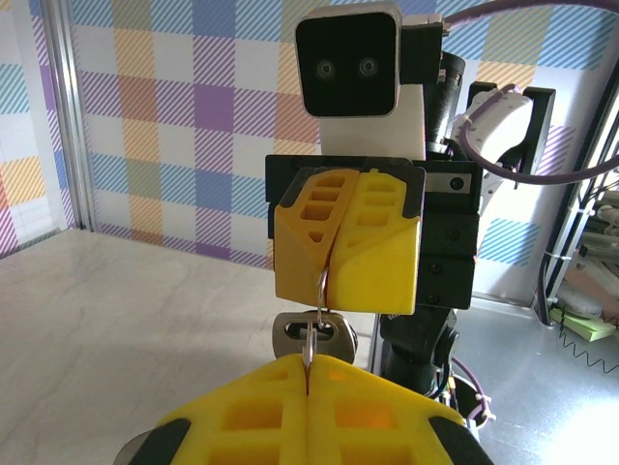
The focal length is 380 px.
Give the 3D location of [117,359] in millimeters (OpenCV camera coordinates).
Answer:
(-253, 171, 511)

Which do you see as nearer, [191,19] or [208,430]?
[208,430]

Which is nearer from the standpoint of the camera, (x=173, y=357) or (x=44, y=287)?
(x=173, y=357)

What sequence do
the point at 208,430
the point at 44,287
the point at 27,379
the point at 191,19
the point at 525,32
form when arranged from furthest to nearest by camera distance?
the point at 191,19 > the point at 44,287 > the point at 525,32 > the point at 27,379 > the point at 208,430

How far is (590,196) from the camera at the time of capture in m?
0.625

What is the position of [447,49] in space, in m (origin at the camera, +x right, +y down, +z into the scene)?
(0.238, -0.306, 0.626)

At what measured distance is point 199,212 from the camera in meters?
0.868

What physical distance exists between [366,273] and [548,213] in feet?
2.320

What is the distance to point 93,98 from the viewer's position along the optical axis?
2.705 feet

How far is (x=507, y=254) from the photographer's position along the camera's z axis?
72.3 centimetres

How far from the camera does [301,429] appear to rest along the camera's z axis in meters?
0.062

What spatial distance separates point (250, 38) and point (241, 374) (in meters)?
0.584

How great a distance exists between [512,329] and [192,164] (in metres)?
0.706

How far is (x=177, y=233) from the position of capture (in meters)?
0.904

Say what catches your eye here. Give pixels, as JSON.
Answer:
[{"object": "flat silver key", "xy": [291, 335]}]

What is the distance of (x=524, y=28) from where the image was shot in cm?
59.0

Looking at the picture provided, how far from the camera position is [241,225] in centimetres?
85.3

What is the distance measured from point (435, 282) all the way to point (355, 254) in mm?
83
